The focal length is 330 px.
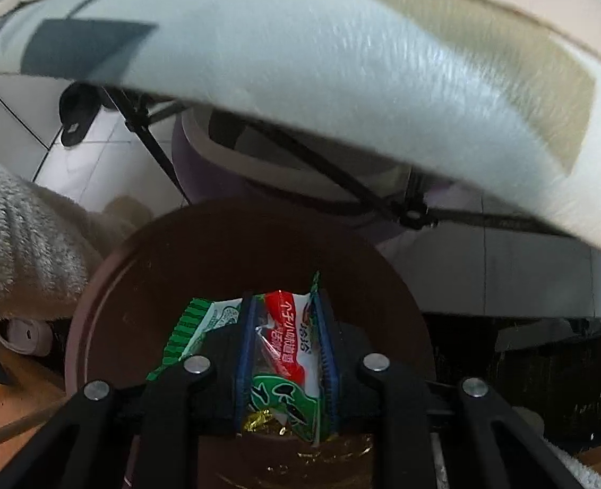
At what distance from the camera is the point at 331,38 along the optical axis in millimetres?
71

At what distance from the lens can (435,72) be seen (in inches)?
2.55

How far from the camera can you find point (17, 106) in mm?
588

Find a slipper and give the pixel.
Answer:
[23, 332]

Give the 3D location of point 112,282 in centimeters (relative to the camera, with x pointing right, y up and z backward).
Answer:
(-14.5, -3.2, -22.3)

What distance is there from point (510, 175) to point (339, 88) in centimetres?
4.5

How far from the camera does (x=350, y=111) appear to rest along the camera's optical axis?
7.0cm

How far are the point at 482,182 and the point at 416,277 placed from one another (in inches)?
20.11

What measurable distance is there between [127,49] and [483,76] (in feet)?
0.364

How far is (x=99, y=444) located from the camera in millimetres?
47

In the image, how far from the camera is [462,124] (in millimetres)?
63

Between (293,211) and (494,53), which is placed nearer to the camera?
(494,53)

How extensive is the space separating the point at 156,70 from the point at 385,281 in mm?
172

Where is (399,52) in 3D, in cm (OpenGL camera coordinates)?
(2.5, 4.6, -6.7)

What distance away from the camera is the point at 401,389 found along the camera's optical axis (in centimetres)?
6.8

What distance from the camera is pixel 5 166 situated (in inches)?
23.77

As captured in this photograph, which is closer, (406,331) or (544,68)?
(544,68)
